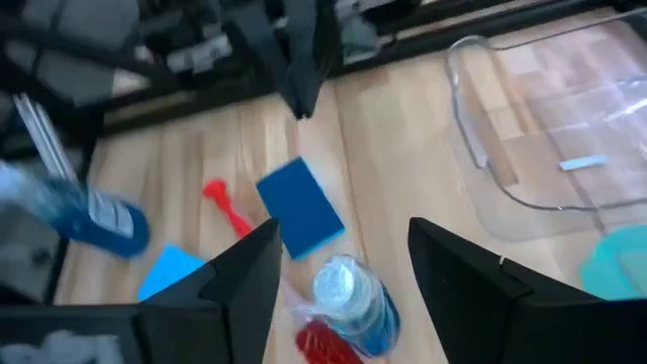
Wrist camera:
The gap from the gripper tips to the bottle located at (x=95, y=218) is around thirty-three centimetres.
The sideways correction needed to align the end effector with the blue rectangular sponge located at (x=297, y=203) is four centimetres to the left.
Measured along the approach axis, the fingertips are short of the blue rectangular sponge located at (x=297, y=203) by twenty-three centimetres.
